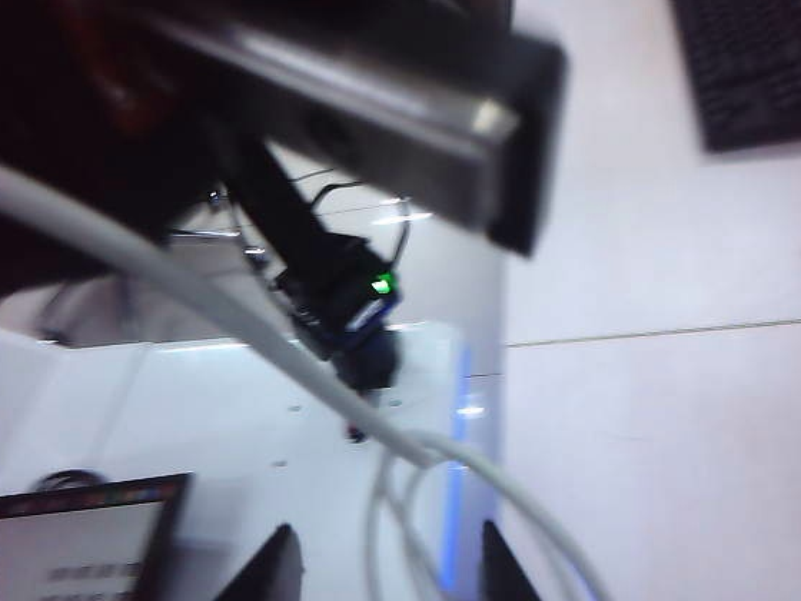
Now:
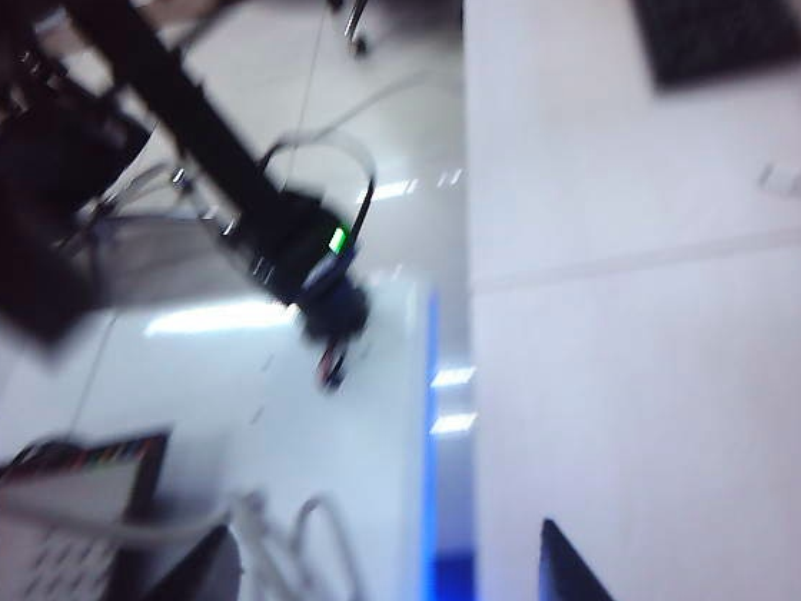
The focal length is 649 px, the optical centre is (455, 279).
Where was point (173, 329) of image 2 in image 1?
[205, 366]
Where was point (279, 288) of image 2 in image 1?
[312, 339]
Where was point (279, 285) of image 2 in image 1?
[312, 336]
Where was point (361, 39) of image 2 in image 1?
hidden
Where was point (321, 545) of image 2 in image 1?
out of view
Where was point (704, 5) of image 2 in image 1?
[756, 69]
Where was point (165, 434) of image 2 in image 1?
[187, 474]
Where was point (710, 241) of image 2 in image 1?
[754, 316]
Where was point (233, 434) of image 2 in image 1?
[255, 479]
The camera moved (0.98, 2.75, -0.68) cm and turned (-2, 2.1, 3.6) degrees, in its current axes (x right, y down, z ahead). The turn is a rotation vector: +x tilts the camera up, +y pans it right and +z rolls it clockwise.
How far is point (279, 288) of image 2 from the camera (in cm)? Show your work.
In image 1: (312, 339)
Lens distortion: small
Without the rotation = (312, 339) rotated by (2, -2.1, -3.6) degrees = (291, 326)
Parallax in y = 326 - 288 = 38 px
Pixels from centre = 326 - 279 = 47 px
Depth = (focal length * move down - pixels from centre * move ahead) / parallax = (649 * 2.75 - 47 * (-0.68)) / 38 = (1784.75 - (-31.96)) / 38 = 1816.71 / 38 = 47.8 cm
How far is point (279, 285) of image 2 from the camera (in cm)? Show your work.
In image 1: (312, 336)
Lens distortion: small
Without the rotation = (312, 336) rotated by (2, -2.1, -3.6) degrees = (290, 323)
Parallax in y = 323 - 285 = 38 px
Pixels from centre = 323 - 279 = 44 px
Depth = (focal length * move down - pixels from centre * move ahead) / parallax = (649 * 2.75 - 44 * (-0.68)) / 38 = (1784.75 - (-29.92)) / 38 = 1814.67 / 38 = 47.8 cm
